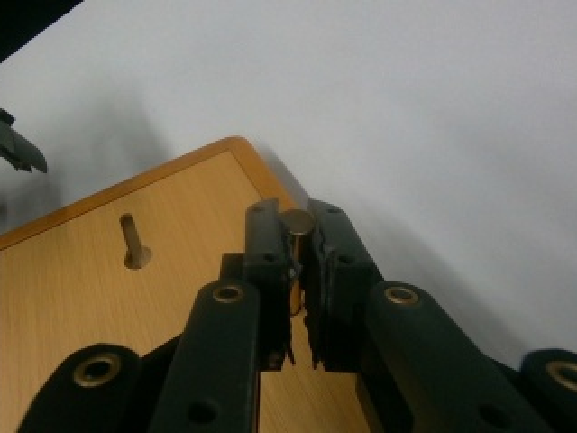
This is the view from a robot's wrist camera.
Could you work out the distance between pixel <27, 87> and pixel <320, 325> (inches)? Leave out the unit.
14.6
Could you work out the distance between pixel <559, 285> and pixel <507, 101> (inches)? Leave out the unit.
2.9
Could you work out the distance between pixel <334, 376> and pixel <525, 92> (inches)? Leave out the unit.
5.1
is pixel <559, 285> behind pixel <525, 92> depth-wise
No
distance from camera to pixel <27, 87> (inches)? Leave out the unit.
12.9
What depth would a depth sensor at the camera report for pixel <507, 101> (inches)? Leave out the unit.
6.1
